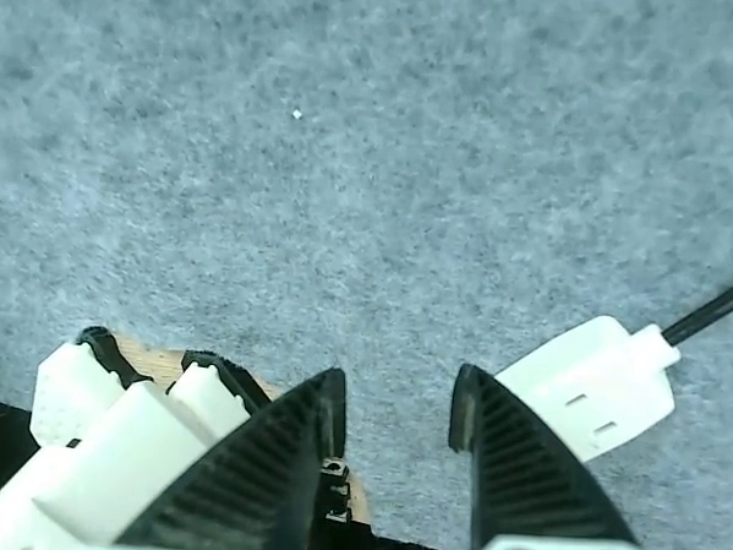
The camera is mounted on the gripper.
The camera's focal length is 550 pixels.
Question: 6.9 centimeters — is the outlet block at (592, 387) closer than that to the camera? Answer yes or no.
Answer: No.

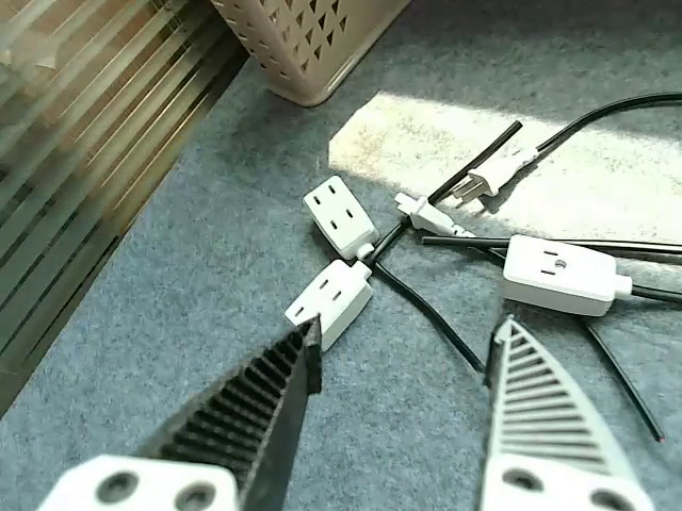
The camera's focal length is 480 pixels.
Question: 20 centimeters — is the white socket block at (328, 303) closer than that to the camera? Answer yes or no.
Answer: No.

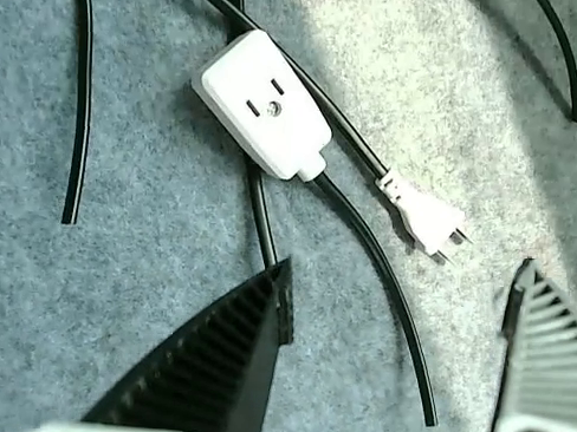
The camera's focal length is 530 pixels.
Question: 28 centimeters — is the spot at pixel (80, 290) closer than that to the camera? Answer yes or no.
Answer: Yes.

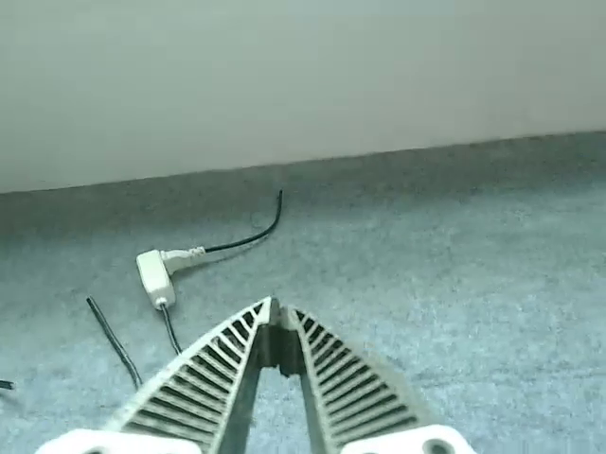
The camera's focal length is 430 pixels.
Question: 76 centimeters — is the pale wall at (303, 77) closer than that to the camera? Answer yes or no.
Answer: Yes.

